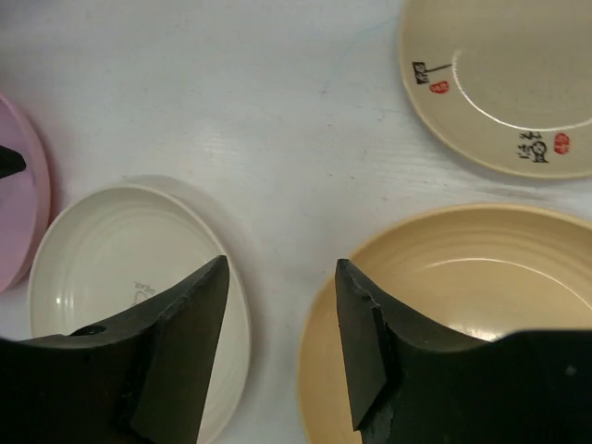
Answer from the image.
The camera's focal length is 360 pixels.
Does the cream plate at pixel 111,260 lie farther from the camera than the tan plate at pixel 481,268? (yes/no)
yes

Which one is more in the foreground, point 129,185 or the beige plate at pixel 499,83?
the beige plate at pixel 499,83

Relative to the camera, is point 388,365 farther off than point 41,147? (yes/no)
no

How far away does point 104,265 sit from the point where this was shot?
289 mm

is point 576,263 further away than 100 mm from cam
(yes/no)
yes

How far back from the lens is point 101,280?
291 mm

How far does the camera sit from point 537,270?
188 mm

